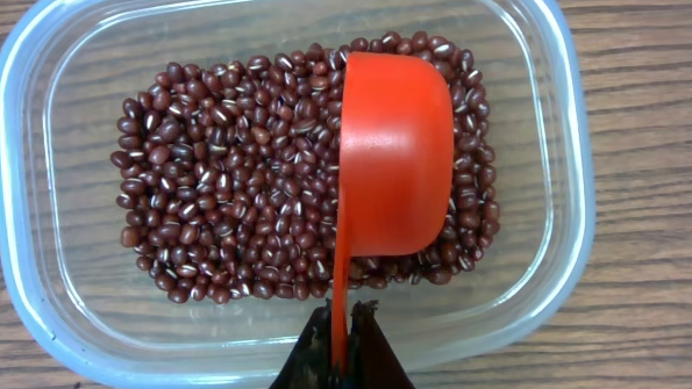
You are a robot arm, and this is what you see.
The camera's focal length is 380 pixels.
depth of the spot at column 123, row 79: 6.8in
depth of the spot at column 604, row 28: 6.8in
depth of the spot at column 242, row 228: 5.6in
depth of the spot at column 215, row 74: 5.5in
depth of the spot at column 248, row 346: 6.7in
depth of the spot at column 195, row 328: 6.7in
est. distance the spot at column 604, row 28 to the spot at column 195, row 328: 9.2in
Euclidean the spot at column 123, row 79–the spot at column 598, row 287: 9.4in
